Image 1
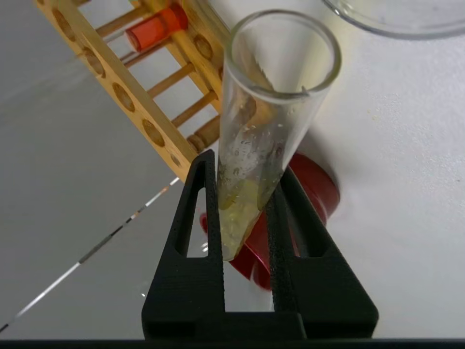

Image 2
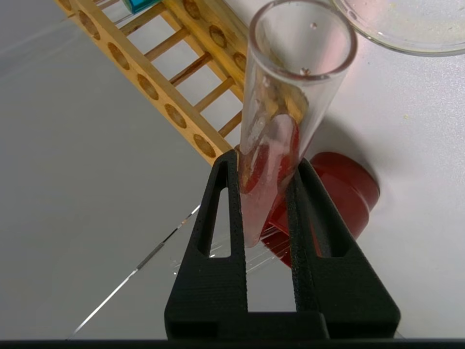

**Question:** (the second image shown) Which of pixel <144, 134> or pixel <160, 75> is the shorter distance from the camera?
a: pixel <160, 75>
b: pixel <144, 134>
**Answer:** a

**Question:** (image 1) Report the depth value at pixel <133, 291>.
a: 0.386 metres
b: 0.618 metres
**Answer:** a

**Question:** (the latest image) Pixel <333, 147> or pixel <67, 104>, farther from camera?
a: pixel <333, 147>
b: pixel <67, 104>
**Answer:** b

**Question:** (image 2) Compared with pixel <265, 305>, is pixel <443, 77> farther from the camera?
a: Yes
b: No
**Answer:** b

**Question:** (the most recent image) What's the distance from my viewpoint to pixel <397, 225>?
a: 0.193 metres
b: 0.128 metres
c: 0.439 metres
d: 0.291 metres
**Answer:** d

